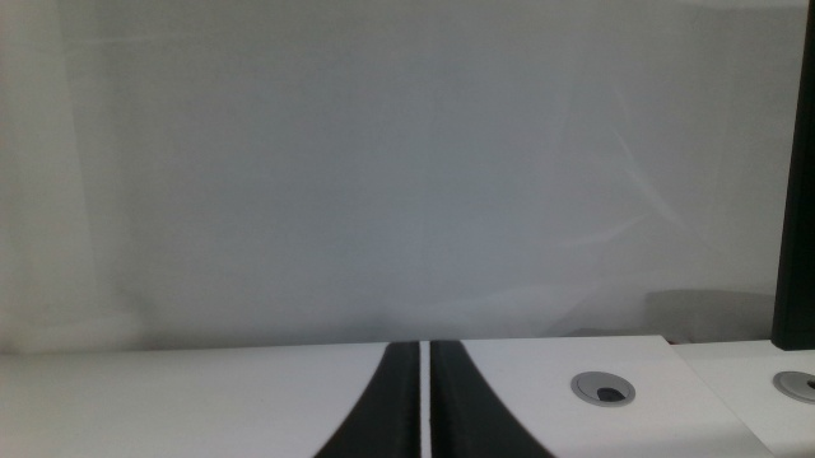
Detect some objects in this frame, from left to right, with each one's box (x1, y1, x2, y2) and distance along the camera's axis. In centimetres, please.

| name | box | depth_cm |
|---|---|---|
| gray cable grommet | [570, 371, 635, 407] | 55.1 |
| black monitor | [772, 1, 815, 350] | 45.2 |
| gray cable grommet | [773, 371, 815, 405] | 57.3 |

